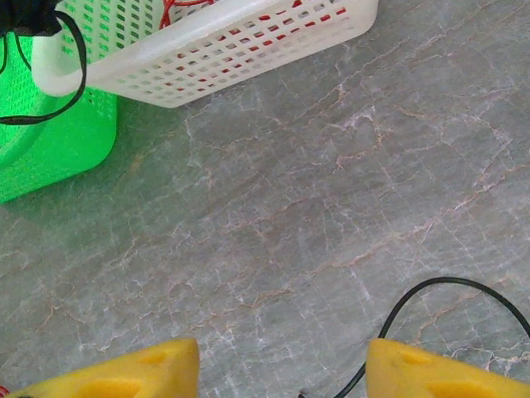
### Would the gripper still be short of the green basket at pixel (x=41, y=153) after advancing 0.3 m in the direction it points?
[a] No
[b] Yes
a

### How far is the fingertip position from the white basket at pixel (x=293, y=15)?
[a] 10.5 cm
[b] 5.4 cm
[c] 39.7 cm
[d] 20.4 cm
d

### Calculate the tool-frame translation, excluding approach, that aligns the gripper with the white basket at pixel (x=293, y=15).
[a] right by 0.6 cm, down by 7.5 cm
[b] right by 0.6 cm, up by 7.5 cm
b

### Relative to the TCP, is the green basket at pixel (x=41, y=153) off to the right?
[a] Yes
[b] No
b

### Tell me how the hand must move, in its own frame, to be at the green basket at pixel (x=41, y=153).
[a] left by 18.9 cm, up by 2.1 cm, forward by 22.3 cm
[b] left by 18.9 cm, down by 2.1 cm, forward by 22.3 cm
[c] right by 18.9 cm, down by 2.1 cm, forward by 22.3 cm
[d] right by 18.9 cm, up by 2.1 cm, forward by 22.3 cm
b

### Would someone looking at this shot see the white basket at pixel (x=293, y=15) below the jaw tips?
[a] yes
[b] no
b

